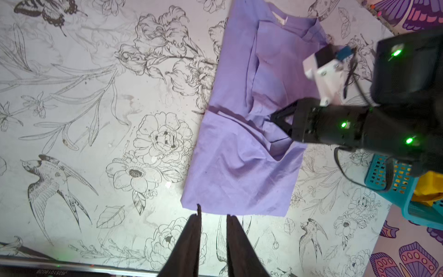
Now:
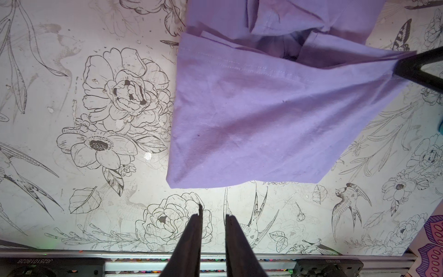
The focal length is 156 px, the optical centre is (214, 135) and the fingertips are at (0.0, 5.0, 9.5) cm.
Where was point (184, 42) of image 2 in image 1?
[207, 115]
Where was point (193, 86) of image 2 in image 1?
[208, 141]
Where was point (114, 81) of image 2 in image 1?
[157, 131]
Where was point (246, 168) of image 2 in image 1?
[235, 202]
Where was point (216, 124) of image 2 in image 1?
[218, 166]
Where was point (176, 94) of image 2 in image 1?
[196, 143]
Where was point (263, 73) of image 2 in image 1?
[250, 139]
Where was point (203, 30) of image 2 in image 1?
[219, 110]
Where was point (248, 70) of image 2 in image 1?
[242, 136]
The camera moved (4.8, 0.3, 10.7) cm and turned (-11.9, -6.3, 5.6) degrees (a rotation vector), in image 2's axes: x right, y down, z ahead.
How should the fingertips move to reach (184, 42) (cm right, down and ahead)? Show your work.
Match in image 1: (207, 115)
Lens distortion: small, but non-square pixels can throw off triangulation
Depth ≈ 18.2 cm
Right of the camera ≈ -3.5 cm
Down from the camera ≈ -10.2 cm
Offset = (right, down, depth) − fingertips = (-3.5, -10.2, 18.2) − (0.0, 5.0, 9.5) = (-3.5, -15.2, 8.7) cm
Between the fingers? no
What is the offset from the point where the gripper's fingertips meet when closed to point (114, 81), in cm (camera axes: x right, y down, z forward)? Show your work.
Match in image 1: (157, 131)
Lens distortion: small
With the camera's turn undone = (157, 131) rotated by (11.9, 6.3, -5.6) degrees = (173, 103)
Parallax in x = 173 − 114 = 59 px
Pixels from centre = 173 − 214 = -41 px
Depth = (focal length × move right − pixels from centre × move ahead) ÷ parallax = (156 × 4.8 − (-41) × 10.7) ÷ 59 = (748.8 − (-438.7)) ÷ 59 = 1187.5 ÷ 59 = 20.1 cm
Right of the camera ≈ -12.9 cm
Down from the camera ≈ -6.6 cm
Offset = (right, down, depth) − fingertips = (-12.9, -6.6, 20.1) − (0.0, 5.0, 9.5) = (-12.9, -11.6, 10.6) cm
Between the fingers? no
